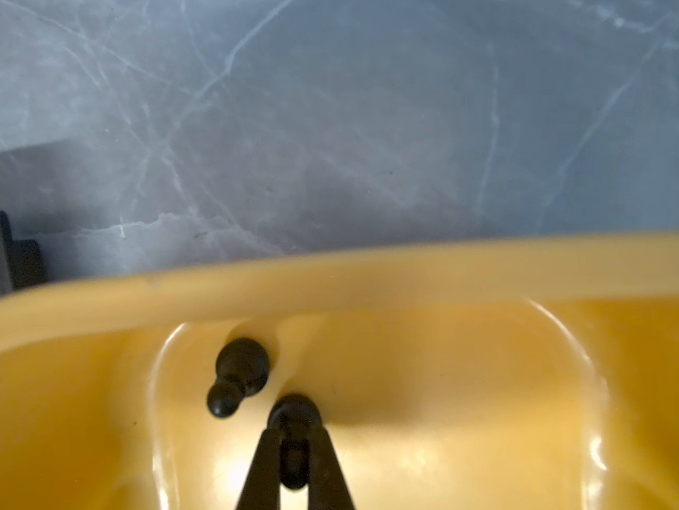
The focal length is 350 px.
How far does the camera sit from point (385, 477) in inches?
4.30

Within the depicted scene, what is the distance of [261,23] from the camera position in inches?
3.72

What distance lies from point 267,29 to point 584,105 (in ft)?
0.284

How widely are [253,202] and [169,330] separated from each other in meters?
0.042

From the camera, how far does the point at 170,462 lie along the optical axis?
0.348ft

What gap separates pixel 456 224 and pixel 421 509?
79mm

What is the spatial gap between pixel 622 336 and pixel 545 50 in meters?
0.069

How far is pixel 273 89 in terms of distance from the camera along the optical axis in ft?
0.318

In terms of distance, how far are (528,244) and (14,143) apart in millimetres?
136

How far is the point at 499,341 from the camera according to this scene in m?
0.104

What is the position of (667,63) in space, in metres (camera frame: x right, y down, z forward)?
(0.082, -0.046, 0.100)

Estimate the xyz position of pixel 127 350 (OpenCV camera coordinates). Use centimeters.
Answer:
(-6.0, 2.5, 9.3)

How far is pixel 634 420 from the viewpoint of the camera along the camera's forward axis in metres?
0.101

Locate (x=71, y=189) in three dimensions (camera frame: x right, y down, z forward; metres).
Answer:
(-0.083, -0.019, 0.098)

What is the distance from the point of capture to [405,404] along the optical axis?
10.6 cm

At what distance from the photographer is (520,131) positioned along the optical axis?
0.331ft

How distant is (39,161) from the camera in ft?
0.317

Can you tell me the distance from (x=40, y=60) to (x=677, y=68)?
0.572ft
